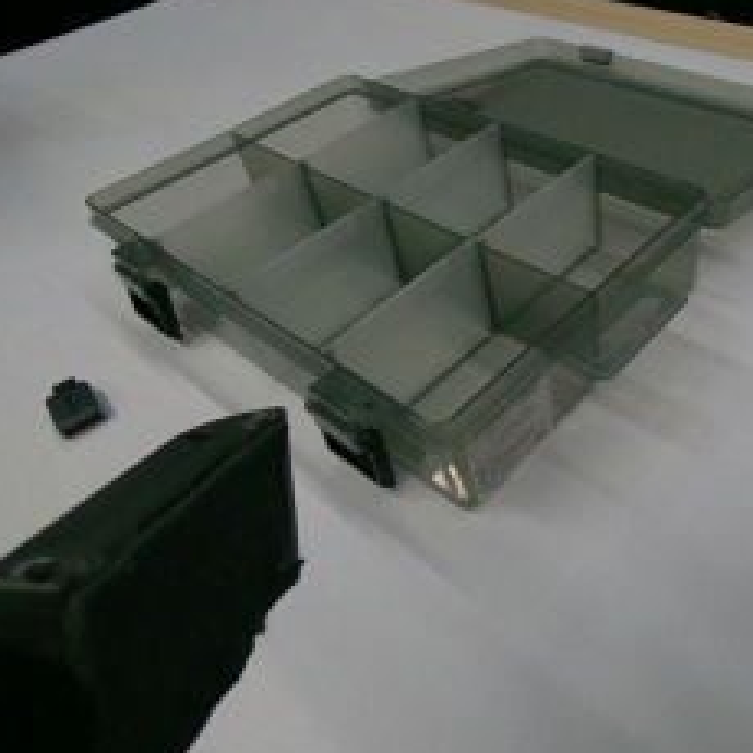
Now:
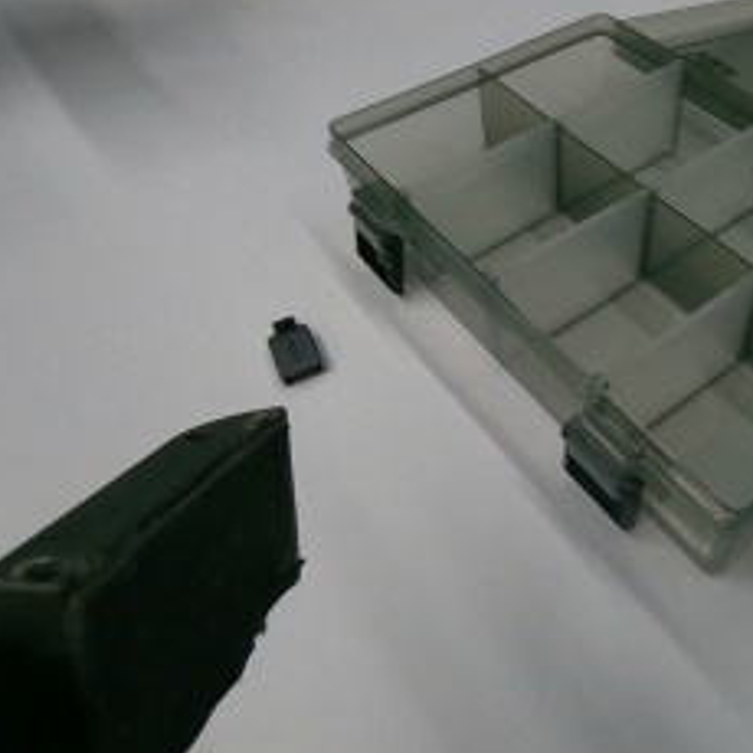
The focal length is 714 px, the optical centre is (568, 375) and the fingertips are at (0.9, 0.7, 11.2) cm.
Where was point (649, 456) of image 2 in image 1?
[379, 406]
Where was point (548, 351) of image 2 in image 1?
[277, 338]
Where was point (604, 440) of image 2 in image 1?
[337, 401]
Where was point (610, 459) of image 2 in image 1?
[345, 417]
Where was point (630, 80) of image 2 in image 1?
[373, 121]
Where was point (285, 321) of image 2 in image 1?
[65, 383]
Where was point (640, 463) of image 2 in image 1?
[371, 414]
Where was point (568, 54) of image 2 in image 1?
[323, 113]
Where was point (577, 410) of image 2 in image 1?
[311, 383]
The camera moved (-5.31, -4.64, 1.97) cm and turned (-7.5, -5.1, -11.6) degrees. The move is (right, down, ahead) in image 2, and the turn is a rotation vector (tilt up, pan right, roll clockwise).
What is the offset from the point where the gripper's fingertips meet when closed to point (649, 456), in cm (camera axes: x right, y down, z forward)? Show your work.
Same point in image 1: (379, 406)
Lens distortion: small
Without the rotation = (379, 406) rotated by (7.5, 5.1, 11.6) degrees = (451, 281)
Parallax in x = 451 − 649 = -198 px
Pixels from centre = 451 − 568 = -117 px
Depth = (focal length × move right − pixels from centre × move ahead) ÷ parallax = (714 × (-5.31) − (-117) × 1.97) ÷ (-198) = (-3791.34 − (-230.49)) ÷ (-198) = -3560.85 ÷ (-198) = 18.0 cm
Right of the camera = (x − centre x) × depth ÷ focal length = (649 − 568) × 18.0 ÷ 714 = 2.0 cm
Down from the camera = (y − centre y) × depth ÷ focal length = (456 − 375) × 18.0 ÷ 714 = 2.0 cm
Offset = (right, down, depth) − fingertips = (2.0, 2.0, 18.0) − (0.9, 0.7, 11.2) = (1.1, 1.3, 6.8) cm
If I closed now, would that point be between the fingertips? no
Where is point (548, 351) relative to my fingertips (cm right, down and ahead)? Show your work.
Same point in image 1: (277, 338)
Lens distortion: small
Without the rotation = (277, 338) rotated by (7.5, 5.1, 11.6) degrees = (366, 195)
Parallax in x = 366 − 548 = -182 px
Pixels from centre = 366 − 568 = -202 px
Depth = (focal length × move right − pixels from centre × move ahead) ÷ parallax = (714 × (-5.31) − (-202) × 1.97) ÷ (-182) = (-3791.34 − (-397.94)) ÷ (-182) = -3393.4 ÷ (-182) = 18.6 cm
Right of the camera = (x − centre x) × depth ÷ focal length = (548 − 568) × 18.6 ÷ 714 = -0.5 cm
Down from the camera = (y − centre y) × depth ÷ focal length = (351 − 375) × 18.6 ÷ 714 = -0.6 cm
Offset = (right, down, depth) − fingertips = (-0.5, -0.6, 18.6) − (0.9, 0.7, 11.2) = (-1.4, -1.3, 7.4) cm
If I closed now, would that point be between the fingertips? no
